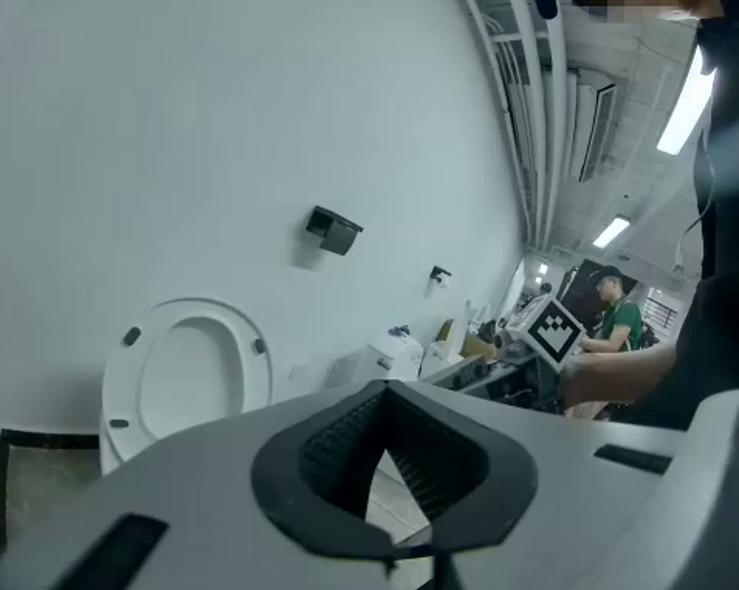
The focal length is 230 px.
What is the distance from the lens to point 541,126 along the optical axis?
1.53m

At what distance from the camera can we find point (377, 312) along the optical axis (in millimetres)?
1429

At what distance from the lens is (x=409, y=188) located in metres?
1.16

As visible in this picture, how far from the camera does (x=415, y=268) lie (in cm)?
154.3

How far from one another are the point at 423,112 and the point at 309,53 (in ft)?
2.27

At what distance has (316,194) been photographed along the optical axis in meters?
0.80

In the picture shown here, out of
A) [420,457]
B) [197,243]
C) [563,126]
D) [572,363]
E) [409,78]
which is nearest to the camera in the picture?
[420,457]

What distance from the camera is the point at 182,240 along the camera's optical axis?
0.55 m

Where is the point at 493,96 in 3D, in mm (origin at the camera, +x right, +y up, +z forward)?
(1020, 1605, 1358)

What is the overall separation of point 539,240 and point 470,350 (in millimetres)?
3738

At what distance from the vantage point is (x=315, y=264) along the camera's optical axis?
94.0 centimetres

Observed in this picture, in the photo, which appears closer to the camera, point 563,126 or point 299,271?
point 299,271

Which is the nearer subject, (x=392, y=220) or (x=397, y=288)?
(x=392, y=220)

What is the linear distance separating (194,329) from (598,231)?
4.84 metres

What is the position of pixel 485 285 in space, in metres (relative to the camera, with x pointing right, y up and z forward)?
(1.584, 0.100, 2.986)

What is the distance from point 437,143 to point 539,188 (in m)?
2.45

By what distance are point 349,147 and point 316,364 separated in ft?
3.46

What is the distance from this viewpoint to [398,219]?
120.2 cm

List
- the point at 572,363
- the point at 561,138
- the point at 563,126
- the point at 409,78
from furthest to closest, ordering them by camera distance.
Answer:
the point at 561,138
the point at 563,126
the point at 409,78
the point at 572,363

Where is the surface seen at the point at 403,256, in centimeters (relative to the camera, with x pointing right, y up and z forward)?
(20.6, 23.2, 138.4)

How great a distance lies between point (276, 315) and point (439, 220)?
120.0 centimetres

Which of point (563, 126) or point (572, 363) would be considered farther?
point (563, 126)

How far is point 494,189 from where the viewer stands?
201.6cm
